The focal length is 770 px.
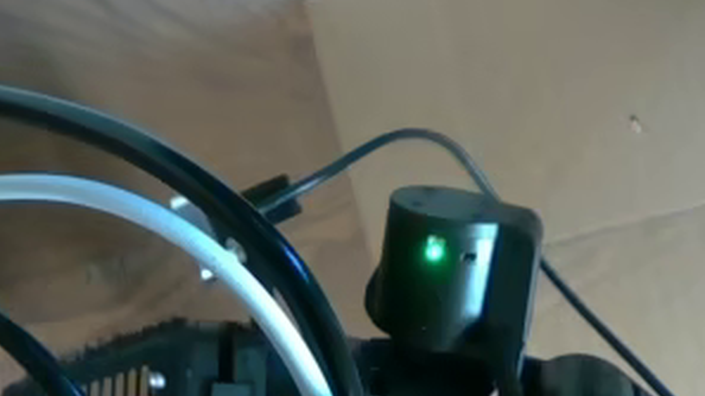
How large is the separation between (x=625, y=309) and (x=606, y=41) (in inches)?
12.66

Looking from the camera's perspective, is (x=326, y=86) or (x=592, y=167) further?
(x=326, y=86)

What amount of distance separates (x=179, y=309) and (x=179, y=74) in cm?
22.1

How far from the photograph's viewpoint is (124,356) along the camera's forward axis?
31.1 cm

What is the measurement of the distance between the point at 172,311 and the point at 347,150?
0.478m

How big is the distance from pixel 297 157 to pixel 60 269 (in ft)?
1.383

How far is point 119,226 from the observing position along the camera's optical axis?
0.569 metres

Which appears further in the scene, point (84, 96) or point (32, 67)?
point (84, 96)

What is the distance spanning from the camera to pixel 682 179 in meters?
0.893

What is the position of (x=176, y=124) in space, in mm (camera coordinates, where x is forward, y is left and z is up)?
(676, 154, 65)

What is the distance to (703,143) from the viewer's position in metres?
0.882

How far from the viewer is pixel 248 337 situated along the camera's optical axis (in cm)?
31.8

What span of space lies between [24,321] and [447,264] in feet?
0.918

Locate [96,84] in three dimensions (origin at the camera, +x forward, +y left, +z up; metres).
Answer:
(0.588, 0.196, 0.087)

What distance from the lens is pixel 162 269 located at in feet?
1.985

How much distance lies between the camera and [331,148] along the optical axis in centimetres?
100.1

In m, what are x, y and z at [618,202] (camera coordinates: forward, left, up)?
(0.920, -0.318, -0.006)

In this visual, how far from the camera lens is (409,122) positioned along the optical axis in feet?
3.286

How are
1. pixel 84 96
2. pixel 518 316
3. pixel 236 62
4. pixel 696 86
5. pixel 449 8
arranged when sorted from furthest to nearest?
pixel 449 8 → pixel 696 86 → pixel 236 62 → pixel 84 96 → pixel 518 316

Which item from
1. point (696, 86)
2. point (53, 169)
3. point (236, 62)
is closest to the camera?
point (53, 169)

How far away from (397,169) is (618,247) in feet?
0.954

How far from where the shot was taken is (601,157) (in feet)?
3.027

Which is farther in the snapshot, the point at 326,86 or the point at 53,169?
the point at 326,86
